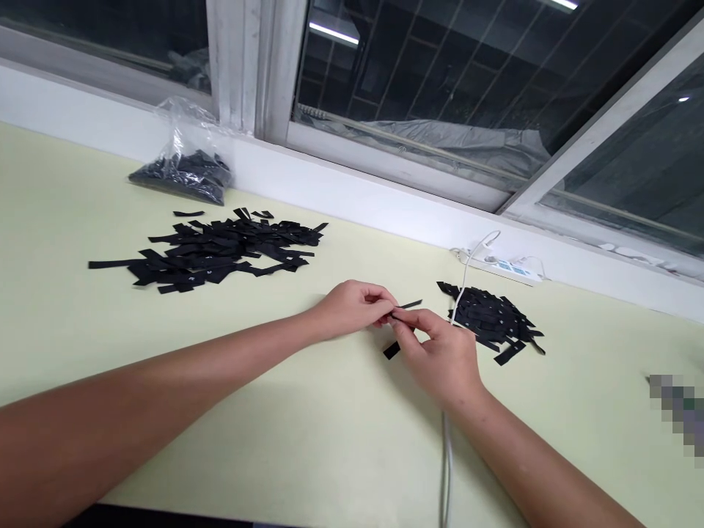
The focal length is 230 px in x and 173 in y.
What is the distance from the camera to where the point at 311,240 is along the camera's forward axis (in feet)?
1.59

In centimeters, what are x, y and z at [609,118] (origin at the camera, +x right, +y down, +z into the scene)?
(50.4, -37.9, 41.9)

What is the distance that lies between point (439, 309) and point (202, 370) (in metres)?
0.35

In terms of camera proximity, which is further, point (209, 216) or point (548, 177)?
point (548, 177)

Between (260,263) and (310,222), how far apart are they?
20.8 centimetres

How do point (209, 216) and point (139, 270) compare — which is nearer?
point (139, 270)

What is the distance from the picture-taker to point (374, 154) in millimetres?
620

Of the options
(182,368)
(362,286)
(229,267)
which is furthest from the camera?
(229,267)

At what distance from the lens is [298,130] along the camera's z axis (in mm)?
595

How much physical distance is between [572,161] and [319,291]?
66.7 cm

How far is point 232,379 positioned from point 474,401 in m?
0.21

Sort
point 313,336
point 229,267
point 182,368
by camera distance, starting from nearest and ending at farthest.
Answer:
point 182,368 → point 313,336 → point 229,267

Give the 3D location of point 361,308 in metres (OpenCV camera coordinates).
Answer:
(0.012, 0.068, 0.271)

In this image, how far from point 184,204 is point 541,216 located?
0.87 metres

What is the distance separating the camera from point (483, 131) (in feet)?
2.20

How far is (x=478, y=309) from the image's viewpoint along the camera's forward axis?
0.42 meters

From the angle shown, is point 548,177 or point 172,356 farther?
point 548,177

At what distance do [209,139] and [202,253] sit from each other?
1.260 ft

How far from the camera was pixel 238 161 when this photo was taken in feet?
1.84

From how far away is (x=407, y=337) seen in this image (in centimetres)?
26.1

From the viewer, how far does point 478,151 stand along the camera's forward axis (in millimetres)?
728

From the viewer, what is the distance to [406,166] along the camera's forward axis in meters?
0.63

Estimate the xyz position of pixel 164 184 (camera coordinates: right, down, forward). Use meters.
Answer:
(-0.367, -0.209, 0.486)
